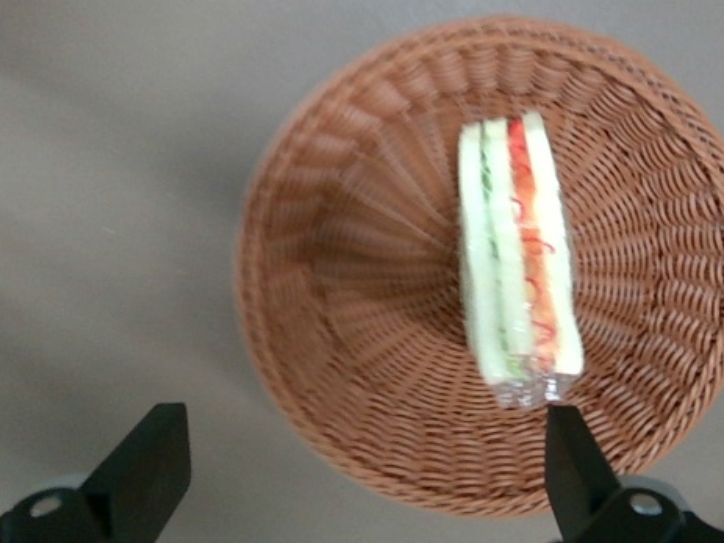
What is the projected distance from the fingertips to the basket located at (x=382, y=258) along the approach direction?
About 225 mm, forward only.
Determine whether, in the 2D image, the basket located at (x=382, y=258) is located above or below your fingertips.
In the 2D image, the basket located at (x=382, y=258) is above the fingertips.
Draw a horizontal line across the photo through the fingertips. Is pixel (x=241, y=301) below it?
No.
